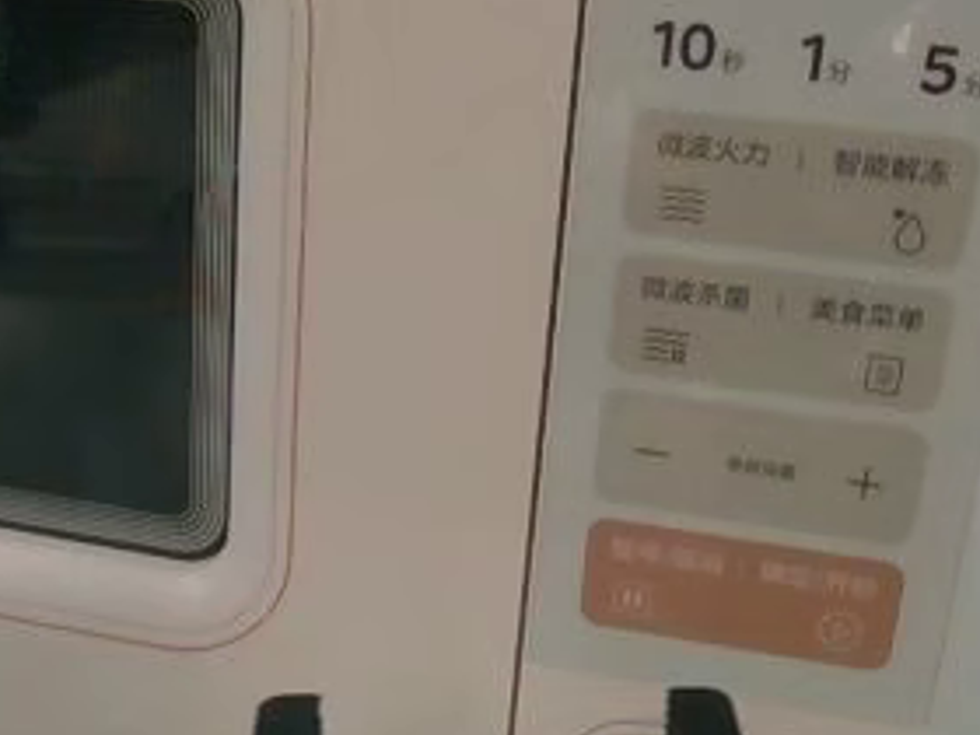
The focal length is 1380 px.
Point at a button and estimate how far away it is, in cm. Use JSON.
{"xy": [887, 197], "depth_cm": 23.7}
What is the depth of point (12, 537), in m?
0.31
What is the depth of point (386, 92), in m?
0.25
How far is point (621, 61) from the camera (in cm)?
24.2
